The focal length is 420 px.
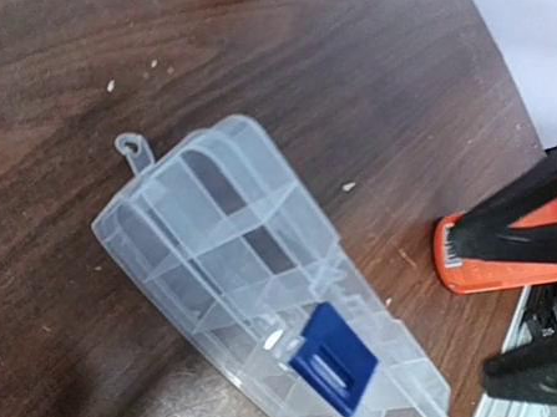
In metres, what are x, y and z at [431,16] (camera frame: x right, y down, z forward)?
(0.132, -0.174, 0.331)

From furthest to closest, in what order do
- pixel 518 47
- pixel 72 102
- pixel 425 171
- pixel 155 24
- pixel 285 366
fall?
1. pixel 518 47
2. pixel 425 171
3. pixel 155 24
4. pixel 72 102
5. pixel 285 366

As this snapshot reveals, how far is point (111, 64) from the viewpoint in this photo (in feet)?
0.489

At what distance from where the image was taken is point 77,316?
12.4cm

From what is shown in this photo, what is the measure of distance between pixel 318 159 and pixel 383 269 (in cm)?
6.7

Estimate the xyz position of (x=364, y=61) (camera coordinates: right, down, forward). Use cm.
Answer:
(5.2, -9.3, 24.8)

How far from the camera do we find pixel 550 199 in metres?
0.116

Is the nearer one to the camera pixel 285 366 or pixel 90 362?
pixel 285 366

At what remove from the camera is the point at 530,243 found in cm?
12.9

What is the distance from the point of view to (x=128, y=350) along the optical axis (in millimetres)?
131

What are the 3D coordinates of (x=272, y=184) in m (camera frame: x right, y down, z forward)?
(-0.002, -0.006, 0.104)

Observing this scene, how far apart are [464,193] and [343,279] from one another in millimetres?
214

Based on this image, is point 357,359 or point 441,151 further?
point 441,151

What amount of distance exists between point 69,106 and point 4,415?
0.104m

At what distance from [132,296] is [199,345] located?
0.096ft

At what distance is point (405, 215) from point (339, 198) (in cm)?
5.5

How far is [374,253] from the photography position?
214mm

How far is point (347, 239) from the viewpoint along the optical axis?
0.203 m

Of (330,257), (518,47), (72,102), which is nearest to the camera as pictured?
(330,257)

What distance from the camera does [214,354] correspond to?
0.460 feet

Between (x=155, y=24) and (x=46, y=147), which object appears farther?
(x=155, y=24)

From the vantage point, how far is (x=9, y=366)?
0.348ft

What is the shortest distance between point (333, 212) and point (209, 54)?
95mm
